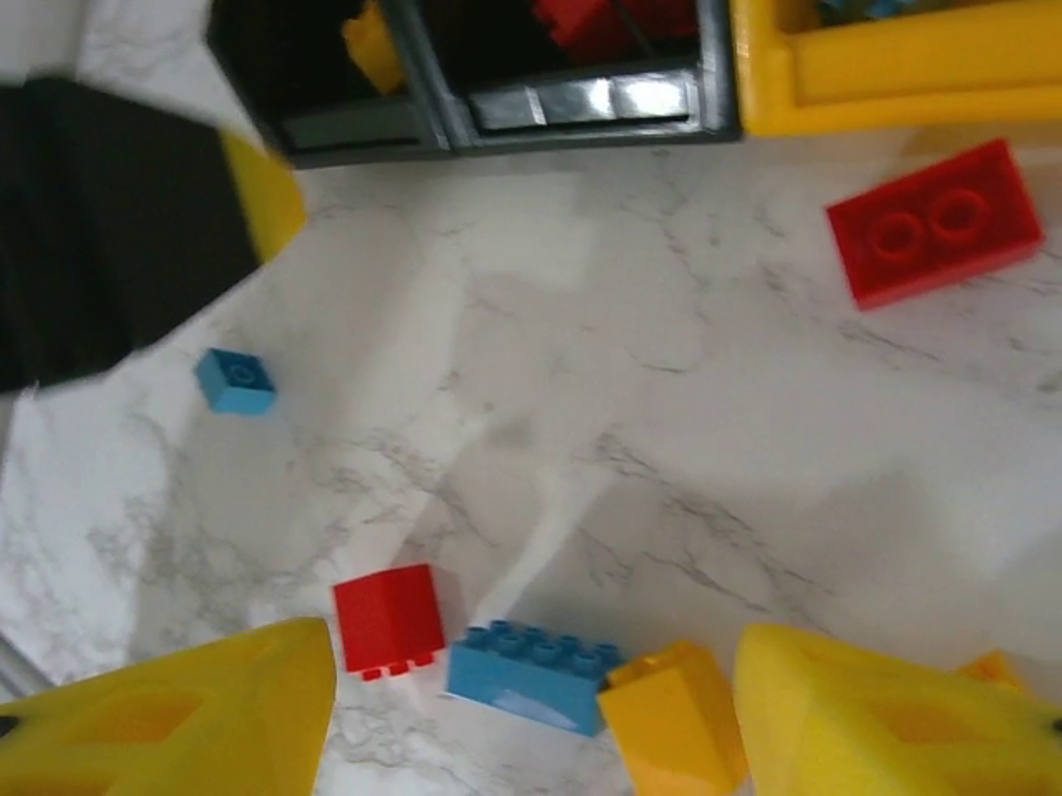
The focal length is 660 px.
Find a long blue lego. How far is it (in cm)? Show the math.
Pixel: (518, 670)
Edge pixels: (518, 716), (543, 630)
Span in the image = sqrt((543 - 518)^2 + (716 - 630)^2) = 90 px
Real span ≈ 3.3 cm
Depth = focal length * real span / span in the image = 660 * 3.3 / 90 = 24.2 cm
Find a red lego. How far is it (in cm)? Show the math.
Pixel: (956, 219)
Edge pixels: (912, 175), (955, 281)
Span in the image = sqrt((955 - 912)^2 + (281 - 175)^2) = 114 px
Real span ≈ 3.3 cm
Depth = focal length * real span / span in the image = 660 * 3.3 / 114 = 19.1 cm
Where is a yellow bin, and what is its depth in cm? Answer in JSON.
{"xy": [971, 62], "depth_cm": 17.0}
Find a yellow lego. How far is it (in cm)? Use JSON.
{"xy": [666, 703], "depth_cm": 20.4}
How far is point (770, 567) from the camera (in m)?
0.221
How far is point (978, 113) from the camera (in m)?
0.176
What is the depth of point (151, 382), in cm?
44.0
